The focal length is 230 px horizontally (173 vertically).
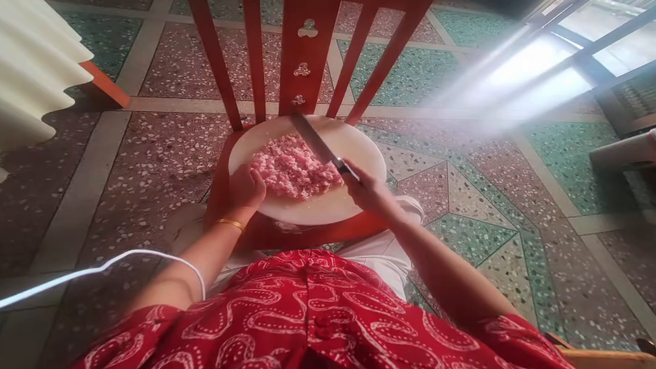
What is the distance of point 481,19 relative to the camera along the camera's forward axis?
1972 millimetres

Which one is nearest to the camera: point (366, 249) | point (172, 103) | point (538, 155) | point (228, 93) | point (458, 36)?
point (228, 93)

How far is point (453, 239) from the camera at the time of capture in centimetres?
109.5

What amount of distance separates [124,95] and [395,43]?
1.162 m

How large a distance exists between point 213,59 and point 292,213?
421mm

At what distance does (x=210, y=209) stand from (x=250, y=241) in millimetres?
474

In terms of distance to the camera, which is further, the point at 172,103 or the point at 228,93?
the point at 172,103

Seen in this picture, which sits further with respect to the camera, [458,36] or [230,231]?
[458,36]

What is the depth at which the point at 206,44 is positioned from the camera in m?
0.331

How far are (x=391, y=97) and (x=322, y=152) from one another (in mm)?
1186

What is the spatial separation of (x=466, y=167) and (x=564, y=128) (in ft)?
3.931

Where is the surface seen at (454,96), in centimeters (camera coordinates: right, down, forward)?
(89.3, -82.2, 153.7)

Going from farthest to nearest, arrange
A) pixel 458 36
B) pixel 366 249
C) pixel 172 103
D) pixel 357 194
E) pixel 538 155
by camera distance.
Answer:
1. pixel 458 36
2. pixel 538 155
3. pixel 172 103
4. pixel 366 249
5. pixel 357 194

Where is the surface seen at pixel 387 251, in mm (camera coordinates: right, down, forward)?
(134, 196, 569)

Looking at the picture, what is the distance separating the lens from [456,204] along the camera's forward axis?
117.3 centimetres

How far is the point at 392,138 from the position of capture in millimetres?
1222

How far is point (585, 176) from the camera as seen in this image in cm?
157.1

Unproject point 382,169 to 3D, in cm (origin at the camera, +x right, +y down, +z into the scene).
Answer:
(13.1, -5.1, 56.2)

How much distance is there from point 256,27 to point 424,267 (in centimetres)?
57.1

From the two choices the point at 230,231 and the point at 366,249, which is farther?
the point at 366,249

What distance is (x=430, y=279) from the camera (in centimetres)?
34.0

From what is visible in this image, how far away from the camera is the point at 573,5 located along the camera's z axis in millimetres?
2118

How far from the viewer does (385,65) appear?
45.4 cm
